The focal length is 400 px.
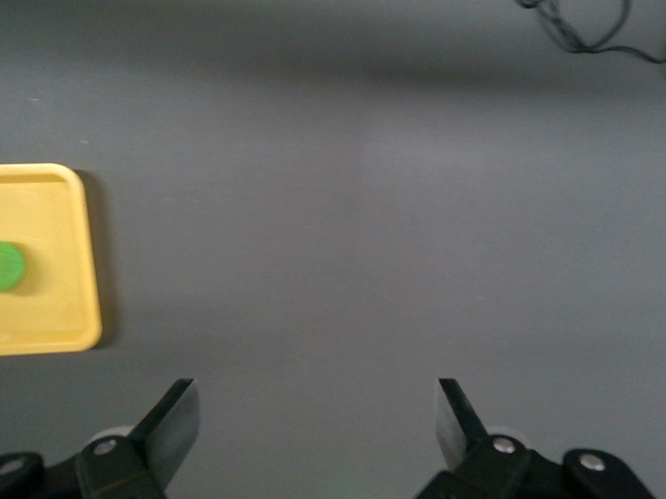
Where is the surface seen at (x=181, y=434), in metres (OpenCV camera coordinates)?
(-0.052, 0.062, 0.136)

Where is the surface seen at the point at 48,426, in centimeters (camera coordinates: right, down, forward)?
(-44.3, 27.1, 61.4)

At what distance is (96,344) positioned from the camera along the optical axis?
601 millimetres

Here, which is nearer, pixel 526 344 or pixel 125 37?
pixel 125 37

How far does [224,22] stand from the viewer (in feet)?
1.796

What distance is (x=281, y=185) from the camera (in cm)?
58.5

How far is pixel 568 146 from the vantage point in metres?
0.608

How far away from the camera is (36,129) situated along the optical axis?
55.0 centimetres

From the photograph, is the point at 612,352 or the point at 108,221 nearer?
the point at 108,221

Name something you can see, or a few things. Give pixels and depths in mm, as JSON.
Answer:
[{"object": "apple", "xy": [8, 266], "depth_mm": 556}]

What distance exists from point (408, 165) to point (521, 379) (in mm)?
399

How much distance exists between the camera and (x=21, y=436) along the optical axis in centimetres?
61.4

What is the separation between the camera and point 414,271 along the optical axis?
2.033 feet

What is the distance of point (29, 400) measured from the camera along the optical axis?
60.7 centimetres

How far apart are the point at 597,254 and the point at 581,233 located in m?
0.046

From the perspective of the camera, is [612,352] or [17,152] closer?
[17,152]

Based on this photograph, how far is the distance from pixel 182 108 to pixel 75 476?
54.7cm

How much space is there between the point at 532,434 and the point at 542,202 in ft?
1.282
